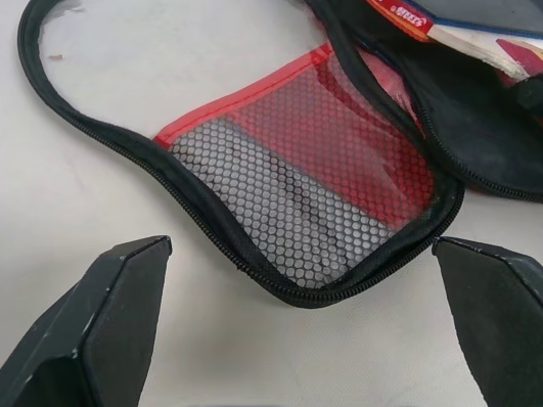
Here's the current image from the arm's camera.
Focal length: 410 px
### distance camera the spot at pixel (231, 188)
156 mm

### distance camera the spot at pixel (358, 286)
141 mm

### distance camera the spot at pixel (377, 93)
191 mm

### distance camera the spot at pixel (524, 23)
189 mm

### distance camera the spot at pixel (528, 104)
169 mm

### distance camera the spot at pixel (200, 58)
192 mm

### Can you tell how far the spot at pixel (459, 305) is from the camera?
92 mm

